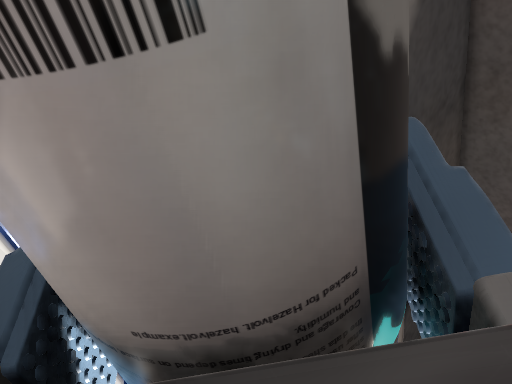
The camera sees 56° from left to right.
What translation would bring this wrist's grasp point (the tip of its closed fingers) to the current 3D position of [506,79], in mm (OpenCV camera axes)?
(629, -284, 1062)

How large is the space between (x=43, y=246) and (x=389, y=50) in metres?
0.053

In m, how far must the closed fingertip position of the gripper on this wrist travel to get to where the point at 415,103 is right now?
1.039

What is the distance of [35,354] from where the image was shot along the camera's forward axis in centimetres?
8.9

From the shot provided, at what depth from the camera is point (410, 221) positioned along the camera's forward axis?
9.8cm

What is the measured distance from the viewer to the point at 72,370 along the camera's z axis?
0.101 m

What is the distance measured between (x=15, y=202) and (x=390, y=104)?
0.166 feet

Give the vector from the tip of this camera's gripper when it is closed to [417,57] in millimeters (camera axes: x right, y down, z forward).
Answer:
(347, -290, 885)

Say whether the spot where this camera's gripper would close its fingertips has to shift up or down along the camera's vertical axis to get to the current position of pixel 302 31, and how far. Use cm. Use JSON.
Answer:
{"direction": "up", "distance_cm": 2.0}

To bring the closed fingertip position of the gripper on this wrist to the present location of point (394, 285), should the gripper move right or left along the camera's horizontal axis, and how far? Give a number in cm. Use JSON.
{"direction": "right", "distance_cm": 3.1}

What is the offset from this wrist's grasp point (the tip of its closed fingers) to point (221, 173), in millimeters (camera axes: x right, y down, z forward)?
(0, -6, -78)

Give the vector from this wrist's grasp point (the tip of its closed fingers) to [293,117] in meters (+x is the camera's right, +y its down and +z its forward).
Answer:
(0.008, -0.012, -0.078)

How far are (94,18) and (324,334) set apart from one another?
6.1cm

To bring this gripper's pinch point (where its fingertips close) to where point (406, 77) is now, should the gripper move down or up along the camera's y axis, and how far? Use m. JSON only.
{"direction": "up", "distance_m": 0.021}

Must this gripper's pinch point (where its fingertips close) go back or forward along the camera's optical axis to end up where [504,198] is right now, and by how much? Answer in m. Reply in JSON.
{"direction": "forward", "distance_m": 1.293}

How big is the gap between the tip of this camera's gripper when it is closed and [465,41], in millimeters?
1235

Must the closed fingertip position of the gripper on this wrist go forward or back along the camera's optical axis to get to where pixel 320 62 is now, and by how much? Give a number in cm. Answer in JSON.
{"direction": "back", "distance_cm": 8.0}

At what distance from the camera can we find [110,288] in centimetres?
6.7

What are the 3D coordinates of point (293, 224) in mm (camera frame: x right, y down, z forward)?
(5, 4, 62)

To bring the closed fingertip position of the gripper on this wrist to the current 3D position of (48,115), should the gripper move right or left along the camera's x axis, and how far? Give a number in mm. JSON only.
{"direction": "left", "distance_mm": 16}
